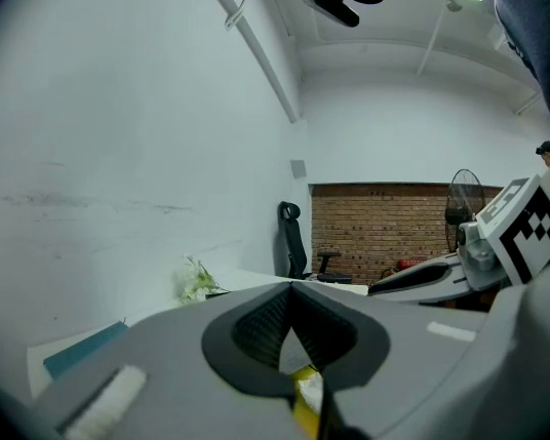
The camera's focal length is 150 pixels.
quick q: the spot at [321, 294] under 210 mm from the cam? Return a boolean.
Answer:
true
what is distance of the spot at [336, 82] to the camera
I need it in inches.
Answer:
about 60.5 in
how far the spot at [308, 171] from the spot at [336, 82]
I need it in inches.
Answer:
about 53.9 in
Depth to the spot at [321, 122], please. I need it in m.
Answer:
about 1.637 m
